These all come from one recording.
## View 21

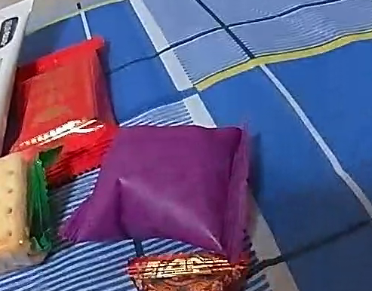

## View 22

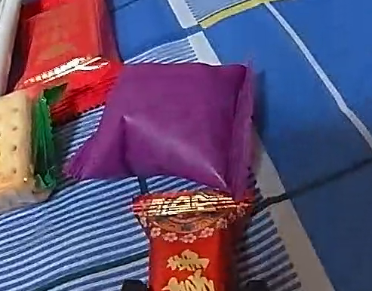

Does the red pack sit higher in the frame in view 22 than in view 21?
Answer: yes
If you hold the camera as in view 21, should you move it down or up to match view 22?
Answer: down
